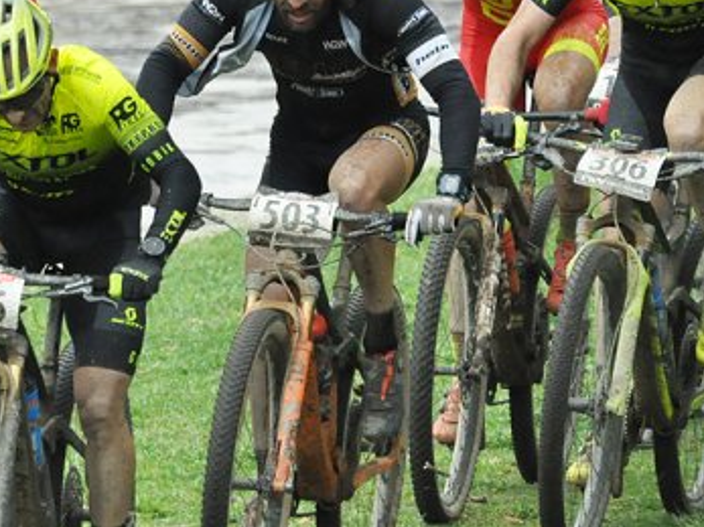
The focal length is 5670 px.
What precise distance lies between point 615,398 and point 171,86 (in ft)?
5.74

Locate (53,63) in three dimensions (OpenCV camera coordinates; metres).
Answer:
(-0.75, -0.50, 14.21)

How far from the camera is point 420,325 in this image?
1713 cm

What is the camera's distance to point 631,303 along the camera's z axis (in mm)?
16817

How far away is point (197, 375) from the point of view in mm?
22141

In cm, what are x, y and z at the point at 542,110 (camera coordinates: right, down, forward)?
(66, -53, 1967)

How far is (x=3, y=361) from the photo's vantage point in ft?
45.2

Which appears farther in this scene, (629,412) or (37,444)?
(629,412)

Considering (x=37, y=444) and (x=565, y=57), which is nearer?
(x=37, y=444)

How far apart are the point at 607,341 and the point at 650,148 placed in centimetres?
135

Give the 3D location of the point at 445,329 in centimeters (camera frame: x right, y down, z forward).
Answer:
(38, 27, 2318)

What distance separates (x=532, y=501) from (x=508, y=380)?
1.34ft

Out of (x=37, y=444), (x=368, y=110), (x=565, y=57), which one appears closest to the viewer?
(x=37, y=444)

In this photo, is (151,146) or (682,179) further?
(682,179)

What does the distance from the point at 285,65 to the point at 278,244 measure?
1511 mm

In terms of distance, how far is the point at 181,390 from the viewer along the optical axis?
21.7m

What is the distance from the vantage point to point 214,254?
27.6m

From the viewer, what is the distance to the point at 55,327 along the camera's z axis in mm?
14483

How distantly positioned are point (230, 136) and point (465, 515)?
14.6m

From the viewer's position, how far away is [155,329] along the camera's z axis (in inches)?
942

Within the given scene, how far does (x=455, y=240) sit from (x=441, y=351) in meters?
4.16

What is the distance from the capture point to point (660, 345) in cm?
1730

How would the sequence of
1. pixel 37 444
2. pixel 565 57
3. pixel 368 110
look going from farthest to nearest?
1. pixel 565 57
2. pixel 368 110
3. pixel 37 444
